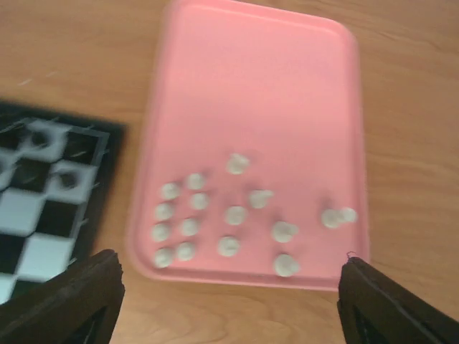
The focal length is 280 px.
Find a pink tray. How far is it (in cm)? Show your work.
Position in the image: (257, 82)
Edges: (144, 136), (363, 150)
Span in the image = sqrt((363 - 144)^2 + (150 - 136)^2) = 219 px
True span ≈ 23.4 cm
Depth = focal length * true span / span in the image = 280 * 23.4 / 219 = 29.9 cm
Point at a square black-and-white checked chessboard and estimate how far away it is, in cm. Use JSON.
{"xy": [50, 218], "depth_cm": 22.9}
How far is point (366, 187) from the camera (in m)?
0.30
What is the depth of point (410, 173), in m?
0.31
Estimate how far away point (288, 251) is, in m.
0.27
